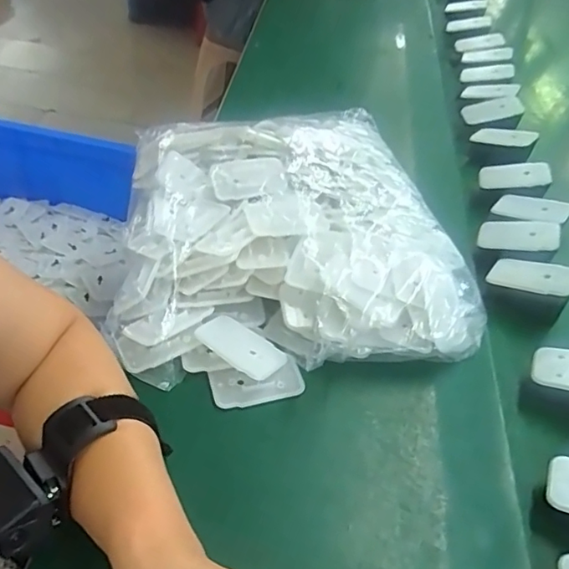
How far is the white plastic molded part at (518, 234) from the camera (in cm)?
50.7
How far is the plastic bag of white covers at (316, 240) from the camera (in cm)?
49.4
